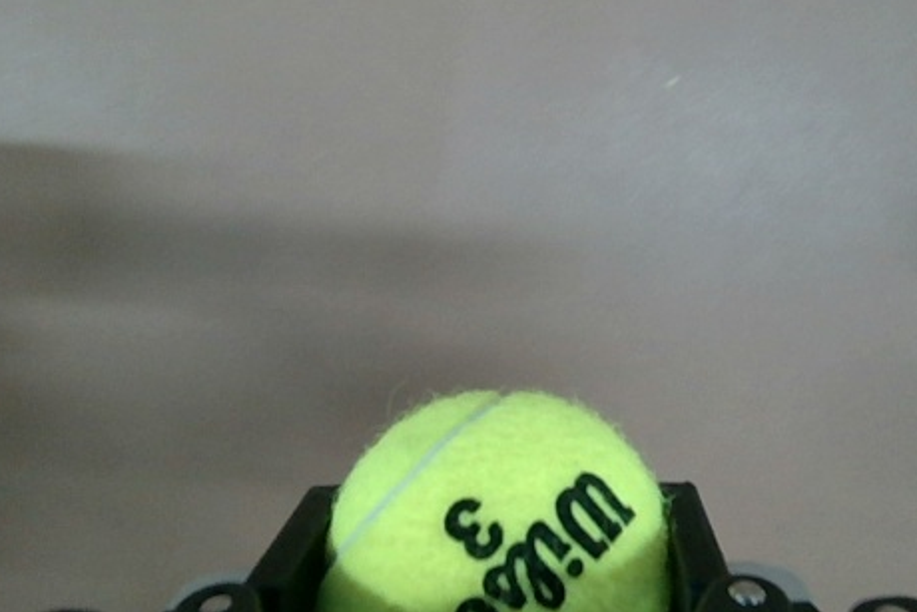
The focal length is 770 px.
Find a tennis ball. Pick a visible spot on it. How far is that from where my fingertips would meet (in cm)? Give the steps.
Where the fingertips would meet: pixel (501, 515), depth ≈ 16.4 cm
Tennis ball: pixel (497, 579), depth ≈ 11.9 cm
Forward = object depth - fingertip depth = 11.9 - 16.4 = -4.5 cm
Right of the fingertips ≈ 0.2 cm
Down from the fingertips ≈ -0.6 cm
Distance = √(forward² + right² + down²) = √((-4.5)² + 0.2² + (-0.6)²) = 4.5 cm
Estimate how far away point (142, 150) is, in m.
0.390
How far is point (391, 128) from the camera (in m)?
0.389
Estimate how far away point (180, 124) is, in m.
0.389
